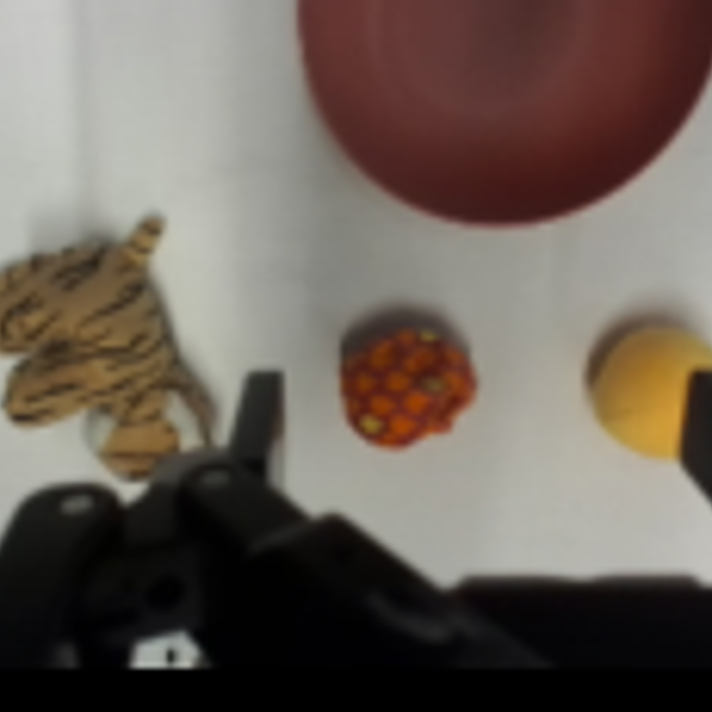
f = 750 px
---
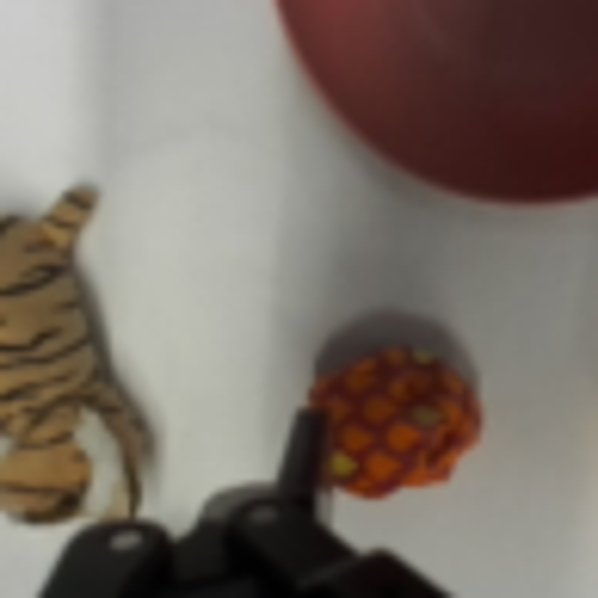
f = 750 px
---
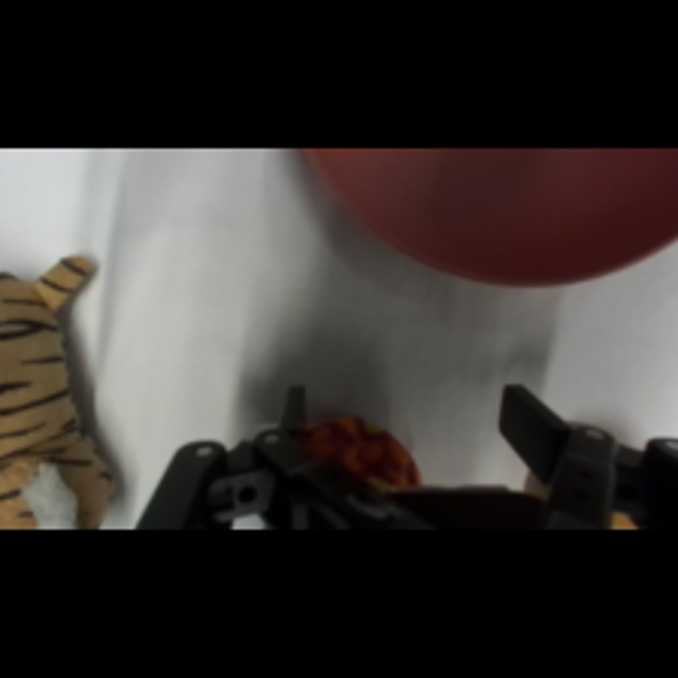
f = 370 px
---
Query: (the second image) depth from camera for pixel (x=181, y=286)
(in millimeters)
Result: 334 mm
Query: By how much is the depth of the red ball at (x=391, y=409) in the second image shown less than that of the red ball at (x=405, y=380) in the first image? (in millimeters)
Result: 94 mm
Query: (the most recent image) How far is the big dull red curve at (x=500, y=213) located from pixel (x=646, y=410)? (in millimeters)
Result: 133 mm
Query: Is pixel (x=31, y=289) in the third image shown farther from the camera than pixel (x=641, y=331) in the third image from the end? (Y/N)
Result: N
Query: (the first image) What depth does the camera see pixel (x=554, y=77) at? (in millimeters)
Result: 360 mm
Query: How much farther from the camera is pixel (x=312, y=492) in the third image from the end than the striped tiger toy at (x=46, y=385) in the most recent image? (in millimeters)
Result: 304 mm
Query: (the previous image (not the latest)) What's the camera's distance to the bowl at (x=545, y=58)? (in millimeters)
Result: 289 mm
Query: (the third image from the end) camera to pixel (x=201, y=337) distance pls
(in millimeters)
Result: 420 mm
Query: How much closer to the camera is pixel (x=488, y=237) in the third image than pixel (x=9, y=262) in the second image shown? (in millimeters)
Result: 132 mm
